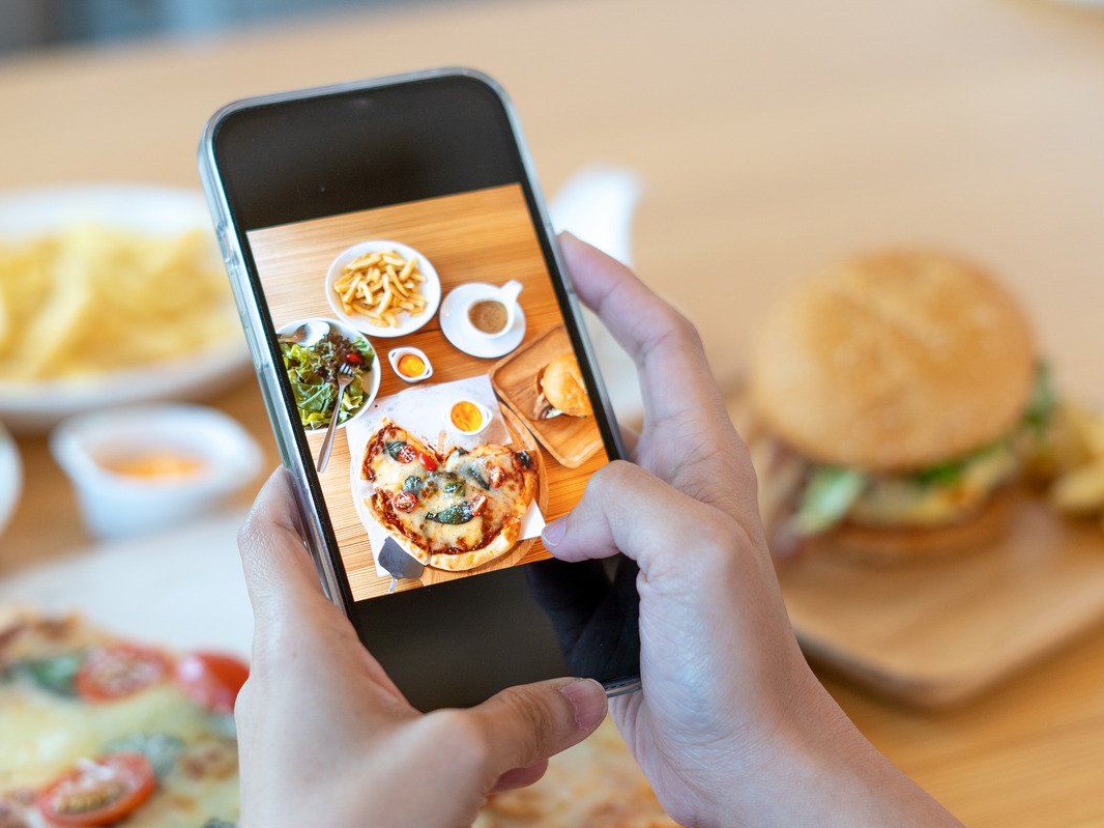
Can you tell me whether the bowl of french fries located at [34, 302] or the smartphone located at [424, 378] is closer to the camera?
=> the smartphone
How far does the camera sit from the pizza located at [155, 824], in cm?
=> 52.7 centimeters
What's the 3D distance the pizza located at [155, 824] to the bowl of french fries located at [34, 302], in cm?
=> 31.8 centimeters
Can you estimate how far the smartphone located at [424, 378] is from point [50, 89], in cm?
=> 64.2 centimeters
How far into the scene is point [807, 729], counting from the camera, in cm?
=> 44.0 centimeters
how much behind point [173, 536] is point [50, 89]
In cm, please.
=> 37.8 centimeters
